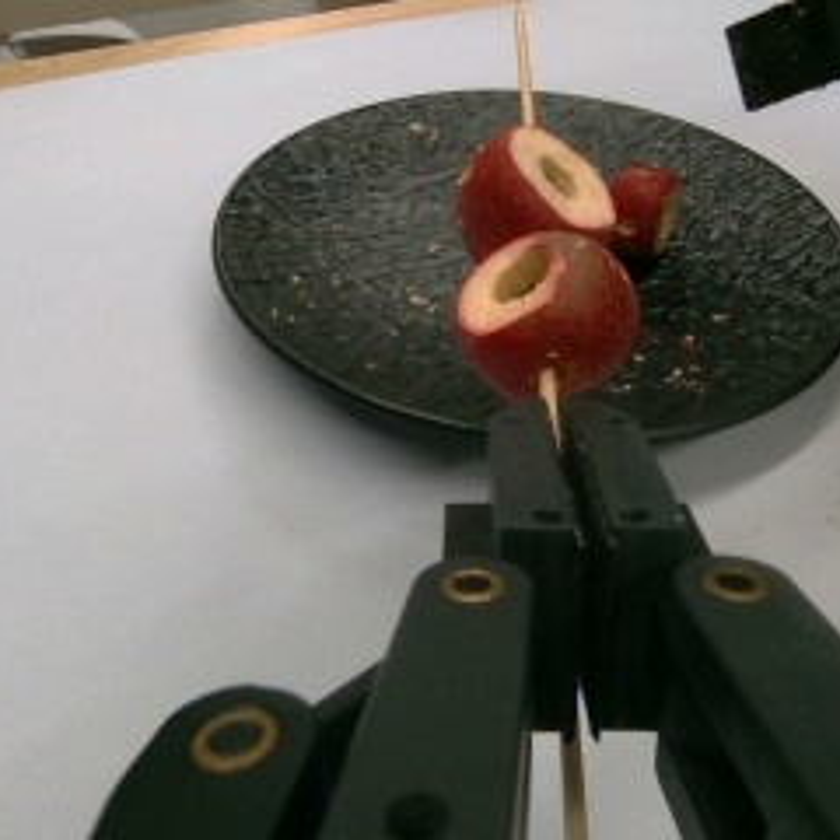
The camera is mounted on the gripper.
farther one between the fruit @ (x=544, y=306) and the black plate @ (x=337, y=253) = black plate
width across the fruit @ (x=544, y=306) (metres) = 0.036
